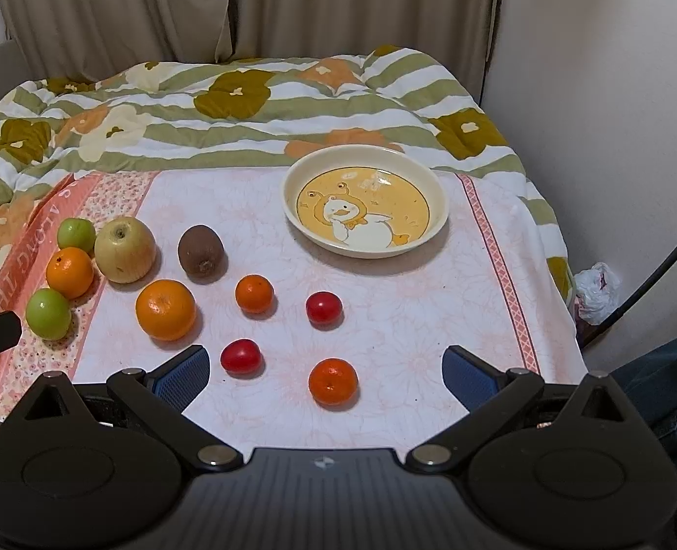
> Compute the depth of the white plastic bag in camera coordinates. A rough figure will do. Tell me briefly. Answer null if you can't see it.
Approximately 28 inches.
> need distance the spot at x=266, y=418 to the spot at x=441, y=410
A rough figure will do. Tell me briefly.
6 inches or so.
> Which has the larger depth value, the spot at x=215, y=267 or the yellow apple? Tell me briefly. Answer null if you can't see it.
The farther one is the spot at x=215, y=267.
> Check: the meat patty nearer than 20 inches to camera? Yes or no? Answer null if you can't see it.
null
